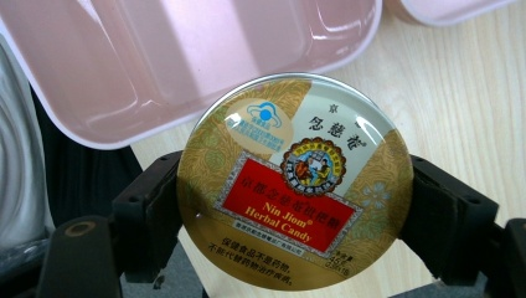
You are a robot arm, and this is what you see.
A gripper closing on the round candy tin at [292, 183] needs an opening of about 61 millimeters.
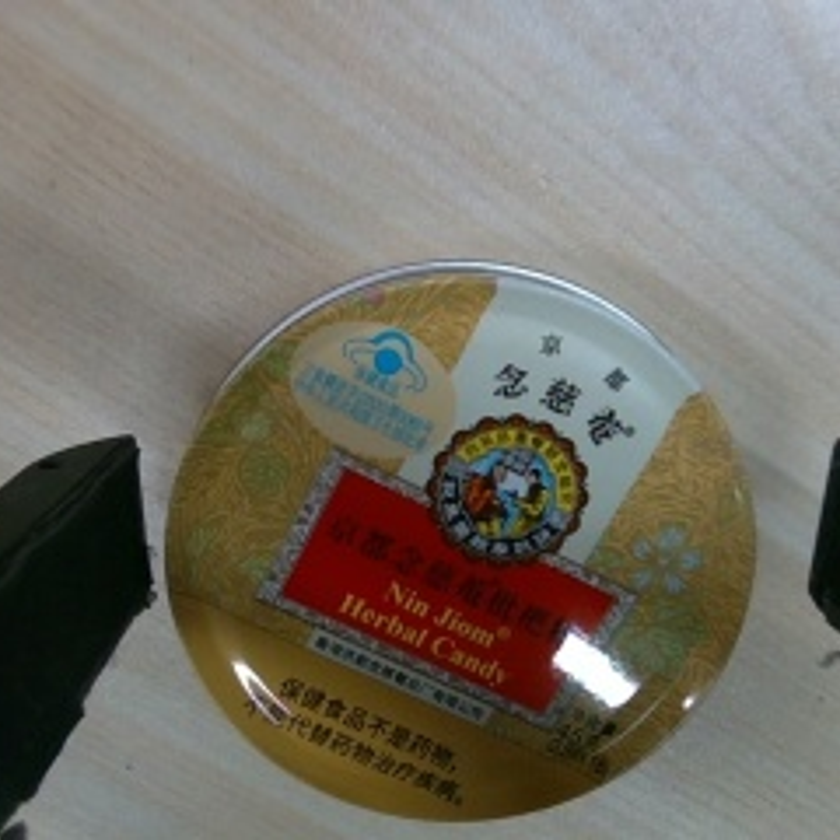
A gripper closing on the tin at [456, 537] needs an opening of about 69 millimeters.
